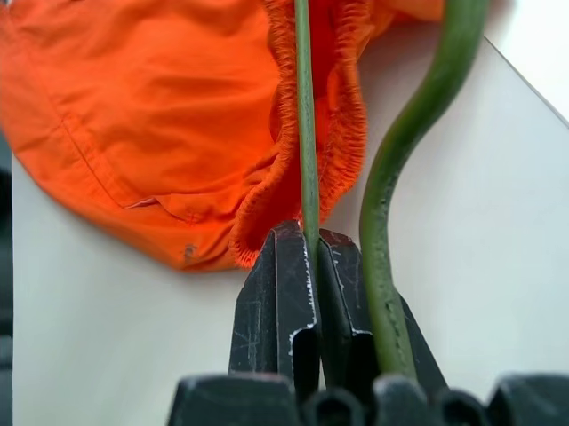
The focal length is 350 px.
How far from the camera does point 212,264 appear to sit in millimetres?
191

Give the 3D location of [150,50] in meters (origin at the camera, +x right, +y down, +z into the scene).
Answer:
(-0.095, -0.120, 0.257)

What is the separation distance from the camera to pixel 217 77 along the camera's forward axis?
241mm

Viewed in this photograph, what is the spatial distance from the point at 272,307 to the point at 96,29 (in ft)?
0.986

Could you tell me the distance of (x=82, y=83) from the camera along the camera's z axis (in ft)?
0.840

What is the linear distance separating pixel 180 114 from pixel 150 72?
4.6 centimetres

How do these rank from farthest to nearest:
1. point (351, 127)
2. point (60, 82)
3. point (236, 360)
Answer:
1. point (60, 82)
2. point (351, 127)
3. point (236, 360)

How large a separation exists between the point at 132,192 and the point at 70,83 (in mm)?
114

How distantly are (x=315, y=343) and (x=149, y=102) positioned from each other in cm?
22.1

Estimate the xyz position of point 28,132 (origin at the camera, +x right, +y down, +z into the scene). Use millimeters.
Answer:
(-170, -54, 234)

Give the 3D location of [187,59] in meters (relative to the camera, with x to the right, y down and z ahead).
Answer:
(-0.066, -0.110, 0.249)

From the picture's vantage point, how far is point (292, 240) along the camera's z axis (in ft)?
0.244

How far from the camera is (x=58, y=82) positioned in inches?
10.18

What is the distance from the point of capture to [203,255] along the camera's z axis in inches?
7.47

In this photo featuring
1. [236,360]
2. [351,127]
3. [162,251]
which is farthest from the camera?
[162,251]

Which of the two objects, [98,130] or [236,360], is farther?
[98,130]

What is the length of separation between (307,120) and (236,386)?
0.066m

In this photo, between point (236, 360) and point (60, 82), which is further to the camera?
point (60, 82)

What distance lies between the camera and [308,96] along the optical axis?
9.2cm

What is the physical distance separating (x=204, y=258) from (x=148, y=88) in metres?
0.130

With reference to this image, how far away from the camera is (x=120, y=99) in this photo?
0.786 ft

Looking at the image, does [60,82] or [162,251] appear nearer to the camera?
[162,251]

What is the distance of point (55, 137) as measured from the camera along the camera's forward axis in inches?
9.13
